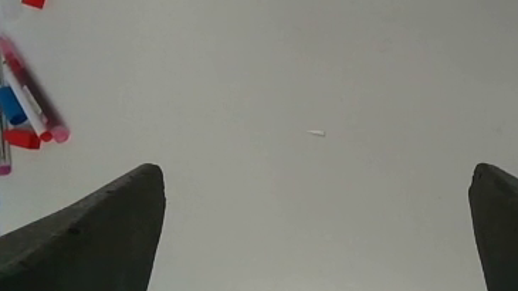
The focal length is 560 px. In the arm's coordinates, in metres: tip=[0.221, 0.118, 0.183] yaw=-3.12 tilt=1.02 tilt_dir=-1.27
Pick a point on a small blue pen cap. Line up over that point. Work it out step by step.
Small blue pen cap: pixel (7, 101)
Spot straight below the gripper: (445, 155)
Gap right in the picture: about -0.349 m
Gap up in the picture: about 0.041 m
Picture right, in the arm's axes = (cos(yaw), sin(yaw)) = (cos(-3.12), sin(-3.12)) = (-1.000, -0.022)
Picture up, in the arm's axes = (-sin(yaw), cos(yaw)) = (0.022, -1.000)
Move = gap right * picture right + gap up * picture up = -0.349 * (-1.000, -0.022) + 0.041 * (0.022, -1.000) = (0.350, -0.033) m
Target = tip + move = (0.221, 0.118) + (0.350, -0.033) = (0.571, 0.085) m
Distance to move = sqrt(0.350^2 + (-0.033)^2) = 0.352 m
Lined up before moving (within 0.02 m)? 0.352 >= 0.02, so no
